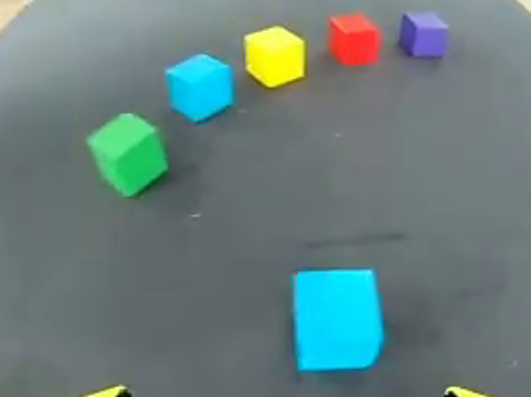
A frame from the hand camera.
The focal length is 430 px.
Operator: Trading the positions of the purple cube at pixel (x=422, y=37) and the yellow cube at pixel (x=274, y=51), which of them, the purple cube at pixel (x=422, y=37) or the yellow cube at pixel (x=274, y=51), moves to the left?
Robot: the purple cube
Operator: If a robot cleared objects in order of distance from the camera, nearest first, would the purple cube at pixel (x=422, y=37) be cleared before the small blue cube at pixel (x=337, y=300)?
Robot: no
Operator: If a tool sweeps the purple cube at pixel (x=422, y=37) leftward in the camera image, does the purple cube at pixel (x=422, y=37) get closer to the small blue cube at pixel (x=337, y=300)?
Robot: yes
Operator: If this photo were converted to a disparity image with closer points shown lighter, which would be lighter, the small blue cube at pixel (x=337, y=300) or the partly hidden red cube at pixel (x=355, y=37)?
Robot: the small blue cube
